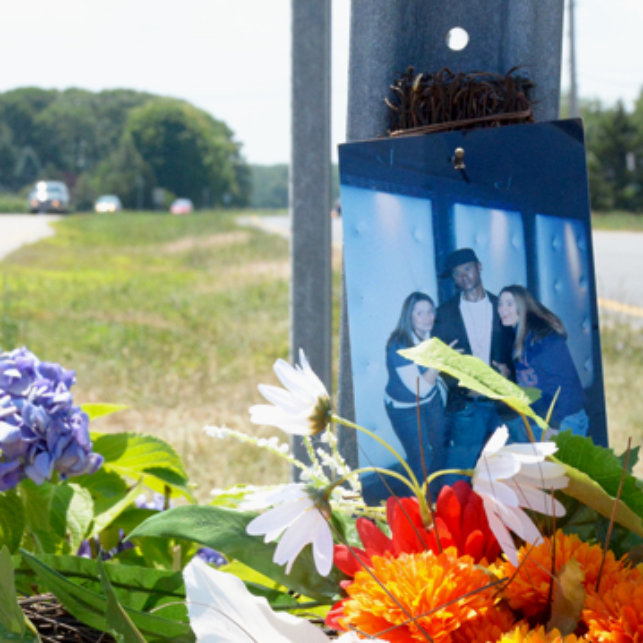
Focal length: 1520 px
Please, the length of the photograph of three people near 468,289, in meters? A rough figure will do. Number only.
0.14
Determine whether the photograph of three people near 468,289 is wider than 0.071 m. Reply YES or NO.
YES
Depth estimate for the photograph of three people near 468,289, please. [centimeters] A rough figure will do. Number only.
62
